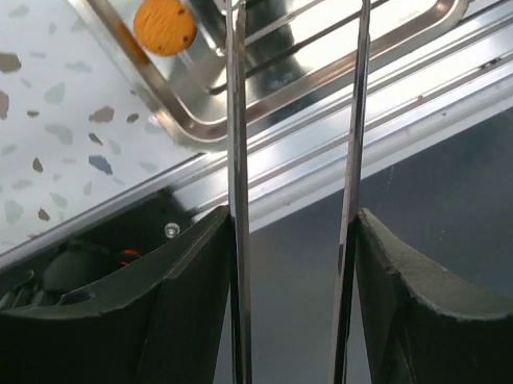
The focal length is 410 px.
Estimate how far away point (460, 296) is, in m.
0.072
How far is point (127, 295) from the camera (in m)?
0.073
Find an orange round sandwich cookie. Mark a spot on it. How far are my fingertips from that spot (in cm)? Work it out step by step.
Where the fingertips would meet: pixel (292, 215), depth ≈ 14.8 cm
Orange round sandwich cookie: pixel (164, 25), depth ≈ 28.6 cm
Forward = object depth - fingertip depth = 28.6 - 14.8 = 13.8 cm
Right of the fingertips ≈ -9.9 cm
Down from the fingertips ≈ -11.1 cm
Distance = √(forward² + right² + down²) = √(13.8² + (-9.9)² + (-11.1)²) = 20.3 cm
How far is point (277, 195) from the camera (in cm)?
36.4
